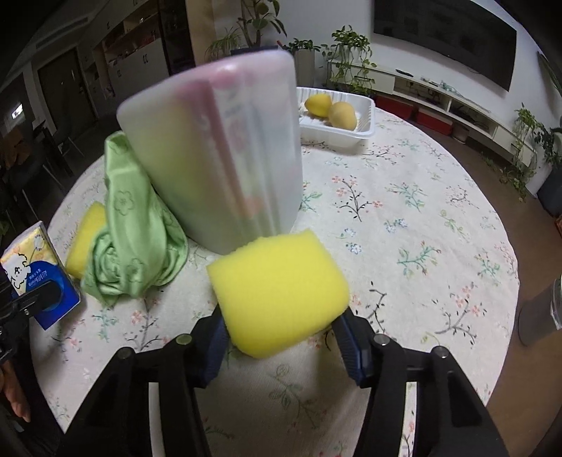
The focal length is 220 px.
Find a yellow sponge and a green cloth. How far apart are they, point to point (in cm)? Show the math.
Yellow sponge: at (281, 288), depth: about 10.2 cm
Green cloth: at (139, 251), depth: about 10.3 cm
Gap in the image plane: about 8.2 cm
Depth gap = 10.3 - 10.2 = 0.1 cm
Total distance = sqrt(gap in the image plane^2 + depth gap^2) = sqrt(8.2^2 + 0.1^2) = 8.2 cm
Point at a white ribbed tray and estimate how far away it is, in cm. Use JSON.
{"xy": [315, 130], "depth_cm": 22.4}
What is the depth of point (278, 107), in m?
0.094
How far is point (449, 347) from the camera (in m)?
0.103
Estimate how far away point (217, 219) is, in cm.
12.6
